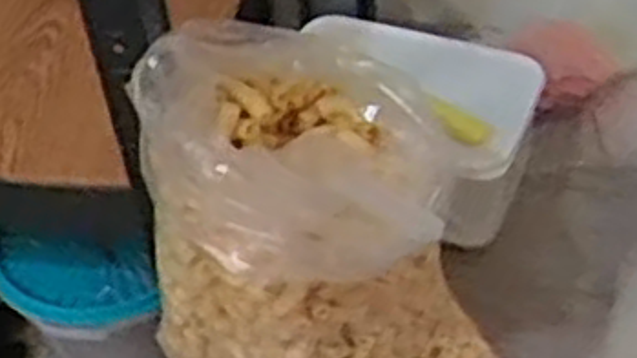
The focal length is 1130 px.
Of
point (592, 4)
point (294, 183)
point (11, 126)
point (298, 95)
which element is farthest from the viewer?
point (592, 4)

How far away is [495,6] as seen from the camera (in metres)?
1.117

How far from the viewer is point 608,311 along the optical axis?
78.9 cm

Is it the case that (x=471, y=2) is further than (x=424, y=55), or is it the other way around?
(x=471, y=2)

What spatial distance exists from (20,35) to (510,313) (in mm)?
458

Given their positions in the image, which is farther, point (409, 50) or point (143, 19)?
point (409, 50)

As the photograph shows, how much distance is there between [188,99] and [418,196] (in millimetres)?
148

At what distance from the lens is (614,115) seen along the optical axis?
92.7 centimetres

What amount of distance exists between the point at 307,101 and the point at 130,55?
0.405 ft

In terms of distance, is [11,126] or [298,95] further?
[11,126]

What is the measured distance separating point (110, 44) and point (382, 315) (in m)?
0.235

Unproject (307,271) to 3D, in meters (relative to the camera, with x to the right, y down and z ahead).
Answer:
(-0.006, 0.050, 0.608)

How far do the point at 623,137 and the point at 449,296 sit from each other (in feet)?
0.765

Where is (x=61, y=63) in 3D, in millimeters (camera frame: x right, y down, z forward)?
(-209, -94, 915)

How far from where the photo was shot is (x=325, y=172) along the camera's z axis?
26.10 inches

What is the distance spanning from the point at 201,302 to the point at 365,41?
27.9cm

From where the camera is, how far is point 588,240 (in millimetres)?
853

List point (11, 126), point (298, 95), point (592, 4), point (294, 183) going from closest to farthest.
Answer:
point (294, 183) < point (298, 95) < point (11, 126) < point (592, 4)

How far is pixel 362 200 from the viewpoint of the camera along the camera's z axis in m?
0.651

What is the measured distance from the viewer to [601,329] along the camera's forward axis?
2.547ft

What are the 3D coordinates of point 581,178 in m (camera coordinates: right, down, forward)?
(0.209, -0.001, 0.899)

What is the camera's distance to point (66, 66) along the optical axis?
913mm

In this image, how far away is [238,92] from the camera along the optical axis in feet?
2.392
